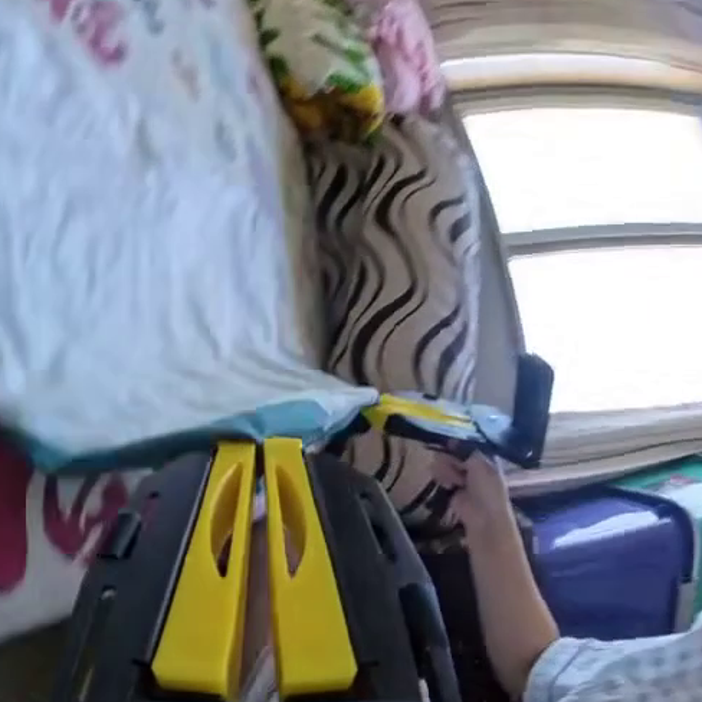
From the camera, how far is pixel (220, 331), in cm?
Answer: 37.4
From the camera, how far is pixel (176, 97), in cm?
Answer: 35.9
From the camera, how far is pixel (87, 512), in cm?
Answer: 16.9
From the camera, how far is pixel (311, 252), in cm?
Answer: 95.6
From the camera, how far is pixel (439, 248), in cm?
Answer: 87.8
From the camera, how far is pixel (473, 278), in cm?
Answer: 97.9
